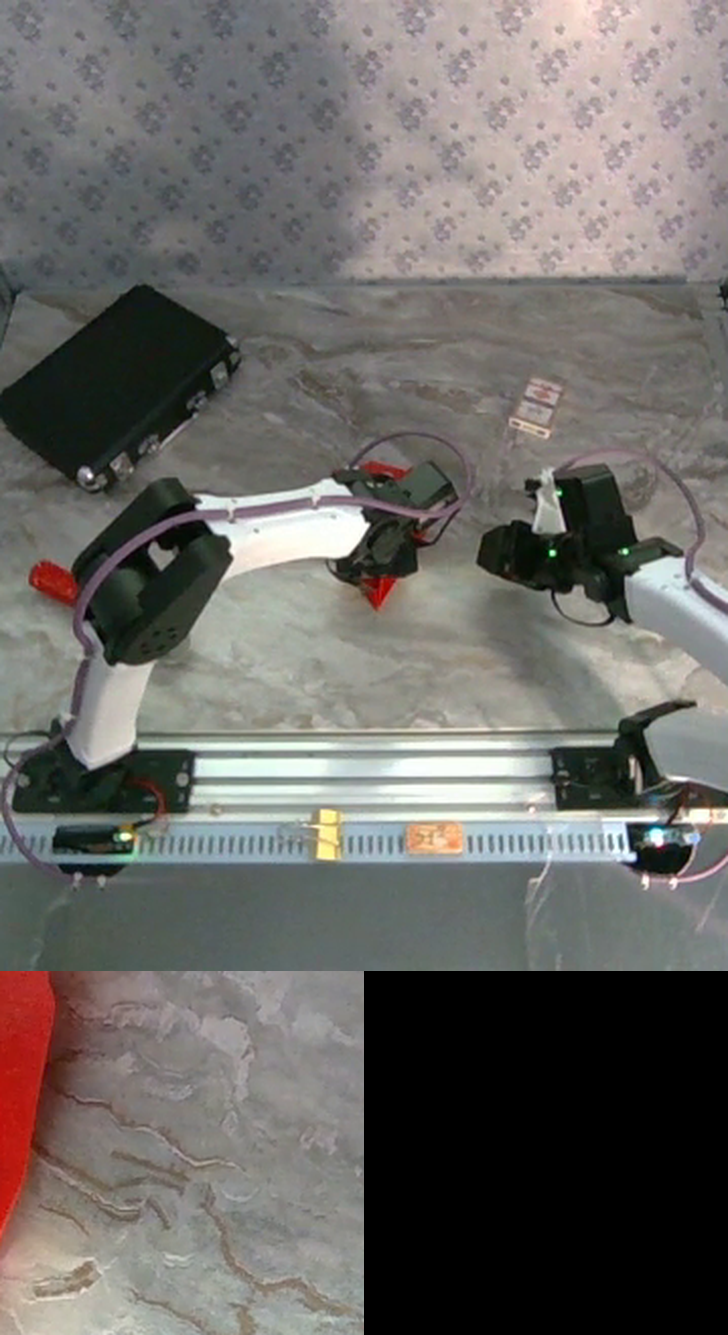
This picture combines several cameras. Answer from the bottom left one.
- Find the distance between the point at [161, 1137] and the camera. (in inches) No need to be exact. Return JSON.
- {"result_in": 6}
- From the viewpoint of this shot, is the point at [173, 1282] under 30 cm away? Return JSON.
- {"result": true}
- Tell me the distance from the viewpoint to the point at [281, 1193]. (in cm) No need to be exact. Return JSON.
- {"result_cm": 14}
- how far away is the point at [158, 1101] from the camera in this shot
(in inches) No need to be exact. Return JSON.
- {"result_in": 6}
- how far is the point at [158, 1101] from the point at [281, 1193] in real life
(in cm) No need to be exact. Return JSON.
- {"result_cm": 4}
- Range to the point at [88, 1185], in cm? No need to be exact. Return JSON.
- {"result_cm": 18}
